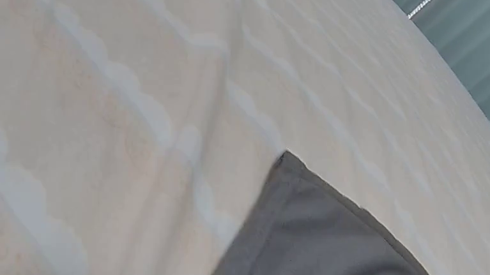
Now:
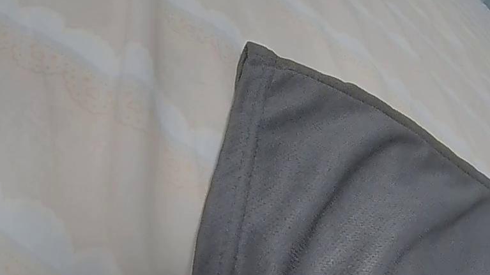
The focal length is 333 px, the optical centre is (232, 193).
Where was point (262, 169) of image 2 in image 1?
[266, 263]
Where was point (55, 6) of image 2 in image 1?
[136, 69]
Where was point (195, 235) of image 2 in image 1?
out of view
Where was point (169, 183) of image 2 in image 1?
[184, 251]
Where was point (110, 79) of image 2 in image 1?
[163, 148]
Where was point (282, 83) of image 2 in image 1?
[304, 194]
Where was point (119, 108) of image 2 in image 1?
[162, 175]
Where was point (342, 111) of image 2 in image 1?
[349, 231]
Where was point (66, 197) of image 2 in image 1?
[97, 233]
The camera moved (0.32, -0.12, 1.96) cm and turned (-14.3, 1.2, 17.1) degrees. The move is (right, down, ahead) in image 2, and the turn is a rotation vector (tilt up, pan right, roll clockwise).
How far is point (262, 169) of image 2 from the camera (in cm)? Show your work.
In image 1: (266, 263)
Lens distortion: small
Without the rotation = (266, 263) rotated by (14.3, -1.2, -17.1) degrees = (265, 168)
Shift in x = 265 - 262 = 3 px, too small to triangulate
Estimated depth: about 14.3 cm
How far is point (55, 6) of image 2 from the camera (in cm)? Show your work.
In image 1: (136, 69)
Lens distortion: too large to triangulate
Estimated depth: about 13.6 cm
